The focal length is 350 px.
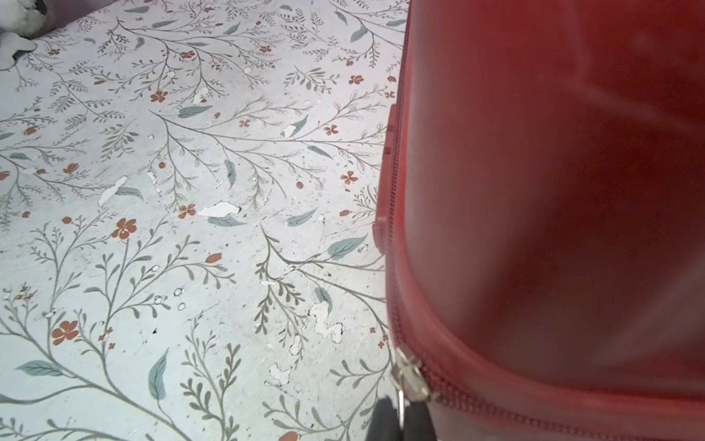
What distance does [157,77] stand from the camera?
0.425 metres

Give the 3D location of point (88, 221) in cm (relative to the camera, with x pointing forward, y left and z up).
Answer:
(31.4, 20.7, -0.1)

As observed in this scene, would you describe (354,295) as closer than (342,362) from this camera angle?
No

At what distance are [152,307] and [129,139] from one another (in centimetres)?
18.0

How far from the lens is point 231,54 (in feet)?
1.445

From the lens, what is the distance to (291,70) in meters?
0.409

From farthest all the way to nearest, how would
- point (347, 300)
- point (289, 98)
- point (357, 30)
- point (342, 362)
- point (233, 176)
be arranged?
1. point (357, 30)
2. point (289, 98)
3. point (233, 176)
4. point (347, 300)
5. point (342, 362)

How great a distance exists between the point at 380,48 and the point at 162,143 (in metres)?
0.252

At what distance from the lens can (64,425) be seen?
22.6cm

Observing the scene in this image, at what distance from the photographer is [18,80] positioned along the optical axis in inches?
17.40

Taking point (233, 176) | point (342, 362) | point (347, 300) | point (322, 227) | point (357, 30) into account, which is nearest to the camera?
point (342, 362)

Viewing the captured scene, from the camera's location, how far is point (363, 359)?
22.1 centimetres

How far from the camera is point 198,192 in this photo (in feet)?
1.046

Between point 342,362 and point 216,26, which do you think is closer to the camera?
point 342,362

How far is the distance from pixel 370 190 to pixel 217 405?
6.88 inches

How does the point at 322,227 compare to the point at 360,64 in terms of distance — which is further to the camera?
the point at 360,64

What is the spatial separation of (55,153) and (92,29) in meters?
0.224

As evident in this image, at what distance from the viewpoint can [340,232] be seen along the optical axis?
0.911 ft

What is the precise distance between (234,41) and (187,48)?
5.4 centimetres

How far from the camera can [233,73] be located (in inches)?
16.39

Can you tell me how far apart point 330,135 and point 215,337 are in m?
0.189

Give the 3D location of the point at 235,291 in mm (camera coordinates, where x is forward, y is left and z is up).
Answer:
(260, 79, -46)

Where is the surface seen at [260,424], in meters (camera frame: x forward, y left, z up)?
(0.210, 0.051, -0.108)
